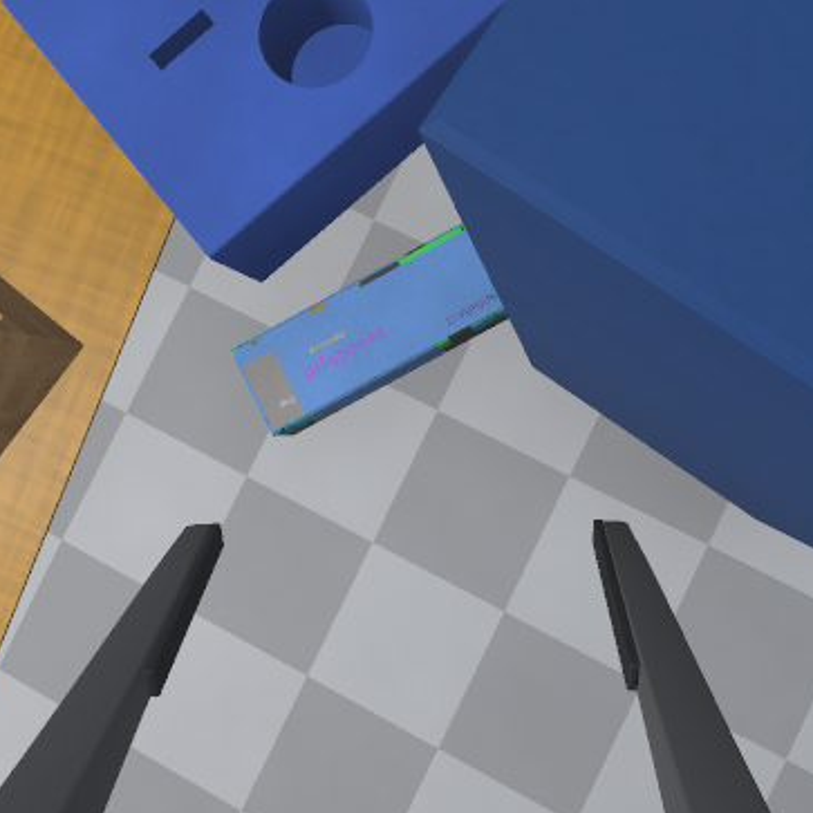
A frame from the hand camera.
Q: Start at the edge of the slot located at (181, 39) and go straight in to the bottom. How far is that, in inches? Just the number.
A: 0.3
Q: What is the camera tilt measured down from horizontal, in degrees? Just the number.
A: 79
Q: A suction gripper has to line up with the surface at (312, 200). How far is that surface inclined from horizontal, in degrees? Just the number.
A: 90
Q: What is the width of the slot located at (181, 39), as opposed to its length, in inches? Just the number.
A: 0.2
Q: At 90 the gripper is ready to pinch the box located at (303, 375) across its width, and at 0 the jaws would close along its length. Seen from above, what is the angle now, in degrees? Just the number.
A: 28
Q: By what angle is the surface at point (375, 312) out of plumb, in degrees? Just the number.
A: 90
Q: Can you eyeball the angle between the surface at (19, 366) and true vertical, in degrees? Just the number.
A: 0
